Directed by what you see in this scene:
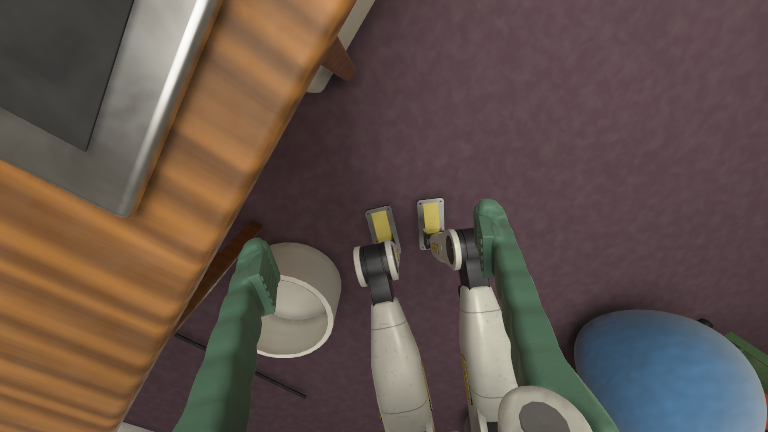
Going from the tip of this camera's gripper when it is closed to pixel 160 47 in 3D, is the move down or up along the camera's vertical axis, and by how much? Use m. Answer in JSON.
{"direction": "up", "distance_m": 0.134}

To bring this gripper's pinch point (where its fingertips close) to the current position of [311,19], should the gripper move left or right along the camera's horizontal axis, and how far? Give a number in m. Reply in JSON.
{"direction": "left", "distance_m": 0.047}

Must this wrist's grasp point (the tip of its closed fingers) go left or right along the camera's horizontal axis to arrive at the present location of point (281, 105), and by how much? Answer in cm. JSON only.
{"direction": "left", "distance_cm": 7.8}

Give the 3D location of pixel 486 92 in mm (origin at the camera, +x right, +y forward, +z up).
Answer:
(353, 955, 426)

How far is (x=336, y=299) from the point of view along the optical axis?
3.629ft

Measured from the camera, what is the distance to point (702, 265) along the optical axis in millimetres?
1287

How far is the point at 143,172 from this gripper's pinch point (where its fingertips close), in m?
0.208

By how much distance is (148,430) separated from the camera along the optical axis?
62.07 inches

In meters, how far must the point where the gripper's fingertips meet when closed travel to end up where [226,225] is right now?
0.181

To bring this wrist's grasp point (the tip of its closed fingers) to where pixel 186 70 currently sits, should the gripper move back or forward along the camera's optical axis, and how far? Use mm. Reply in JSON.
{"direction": "forward", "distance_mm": 28}

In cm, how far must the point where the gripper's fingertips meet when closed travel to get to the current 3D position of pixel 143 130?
20.1

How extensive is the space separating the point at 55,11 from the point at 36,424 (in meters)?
0.515

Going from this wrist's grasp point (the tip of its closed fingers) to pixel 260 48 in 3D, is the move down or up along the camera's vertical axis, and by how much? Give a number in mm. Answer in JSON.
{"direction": "up", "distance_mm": 144}

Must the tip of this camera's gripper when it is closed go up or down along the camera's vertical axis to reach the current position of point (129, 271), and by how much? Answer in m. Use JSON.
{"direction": "down", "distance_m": 0.041}

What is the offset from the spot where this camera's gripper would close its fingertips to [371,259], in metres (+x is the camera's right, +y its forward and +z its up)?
(-0.021, 0.427, -0.079)

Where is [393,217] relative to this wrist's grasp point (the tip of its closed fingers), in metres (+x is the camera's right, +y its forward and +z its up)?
(0.044, 0.923, 0.010)

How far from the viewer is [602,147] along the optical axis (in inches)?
41.24

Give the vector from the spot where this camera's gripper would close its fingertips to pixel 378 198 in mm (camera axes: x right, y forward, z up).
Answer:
(-15, 914, 85)

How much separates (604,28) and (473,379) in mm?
1126

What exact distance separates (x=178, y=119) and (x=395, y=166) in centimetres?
84.8
